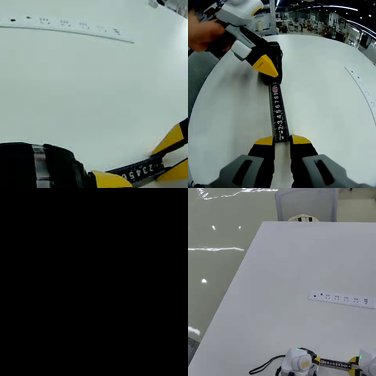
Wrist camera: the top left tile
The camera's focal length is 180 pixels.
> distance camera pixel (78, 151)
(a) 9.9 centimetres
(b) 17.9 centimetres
(b)
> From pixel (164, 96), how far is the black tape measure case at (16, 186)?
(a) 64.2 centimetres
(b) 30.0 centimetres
(b)
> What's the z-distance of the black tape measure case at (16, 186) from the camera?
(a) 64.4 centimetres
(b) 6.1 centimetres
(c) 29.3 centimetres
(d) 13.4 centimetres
(b)
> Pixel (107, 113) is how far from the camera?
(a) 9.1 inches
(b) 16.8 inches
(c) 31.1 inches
(a)
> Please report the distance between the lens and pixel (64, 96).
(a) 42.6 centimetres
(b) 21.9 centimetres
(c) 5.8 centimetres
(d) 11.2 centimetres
(b)
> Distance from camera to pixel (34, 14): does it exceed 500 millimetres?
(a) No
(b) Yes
(a)
